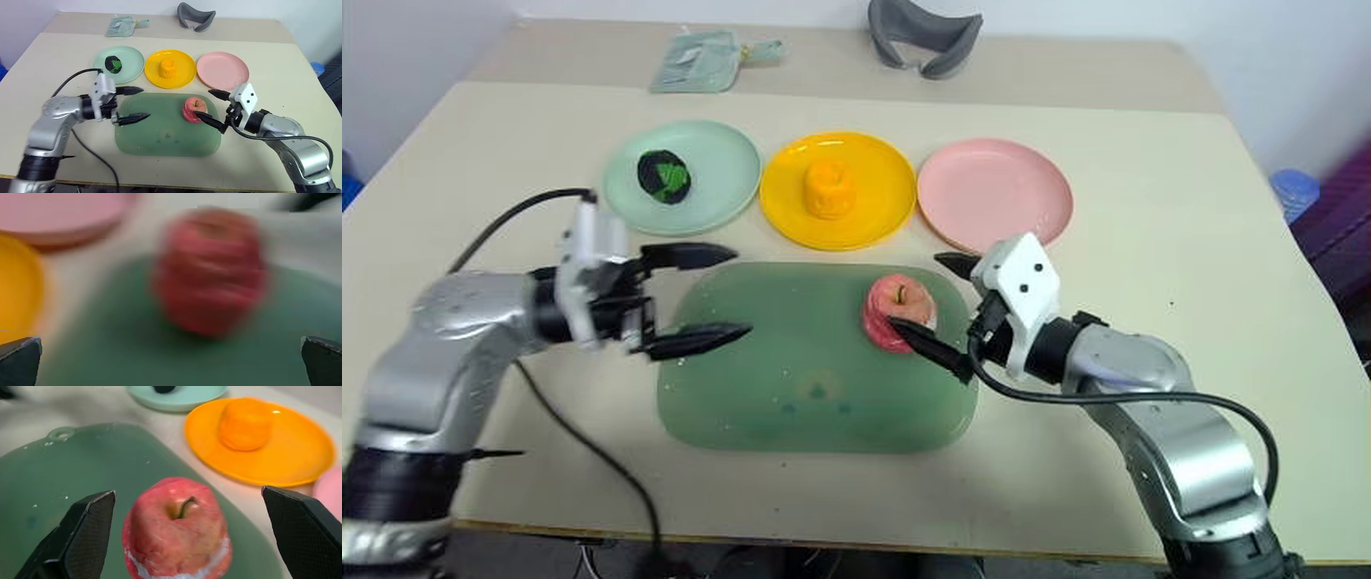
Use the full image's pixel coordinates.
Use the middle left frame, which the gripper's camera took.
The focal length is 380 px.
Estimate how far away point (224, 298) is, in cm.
21.0
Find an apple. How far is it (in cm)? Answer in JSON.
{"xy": [210, 268], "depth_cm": 20.5}
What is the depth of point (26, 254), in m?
0.299
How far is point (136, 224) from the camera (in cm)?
37.6
